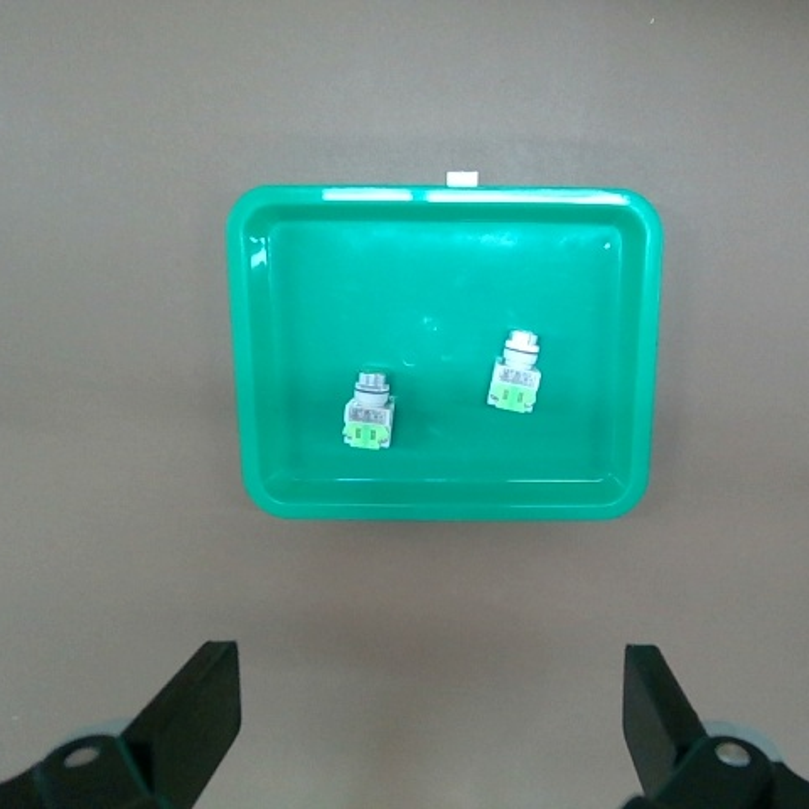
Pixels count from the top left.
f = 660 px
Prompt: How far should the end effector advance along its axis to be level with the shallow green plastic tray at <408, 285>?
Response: ~379 mm

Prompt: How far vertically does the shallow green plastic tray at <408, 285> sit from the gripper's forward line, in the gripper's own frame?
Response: 132 mm up

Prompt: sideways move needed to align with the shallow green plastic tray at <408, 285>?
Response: 45 mm to the left

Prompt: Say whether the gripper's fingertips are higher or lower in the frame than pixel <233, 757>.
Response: higher

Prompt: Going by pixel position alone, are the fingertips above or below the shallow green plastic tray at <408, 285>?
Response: below

